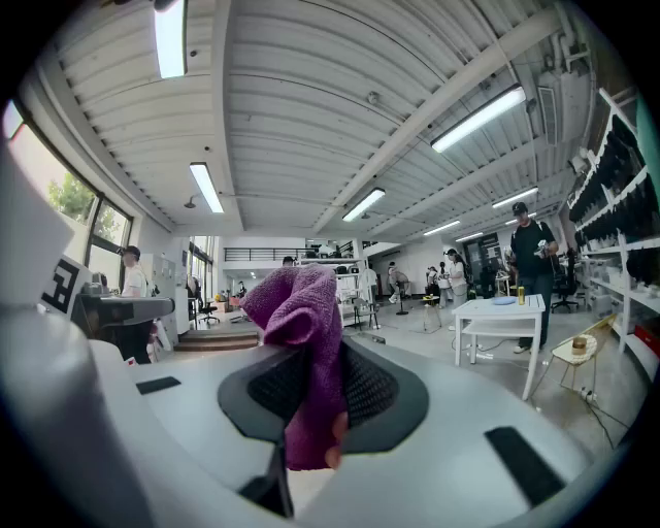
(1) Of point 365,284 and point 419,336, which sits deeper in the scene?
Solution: Point 365,284.
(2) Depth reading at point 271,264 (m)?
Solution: Roughly 5.11 m.
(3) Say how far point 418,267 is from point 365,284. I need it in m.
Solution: Roughly 2.24 m.
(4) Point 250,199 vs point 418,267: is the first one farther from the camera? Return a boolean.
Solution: False
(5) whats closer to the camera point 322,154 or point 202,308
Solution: Point 322,154.
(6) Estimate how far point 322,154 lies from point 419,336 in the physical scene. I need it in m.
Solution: Roughly 3.59 m.
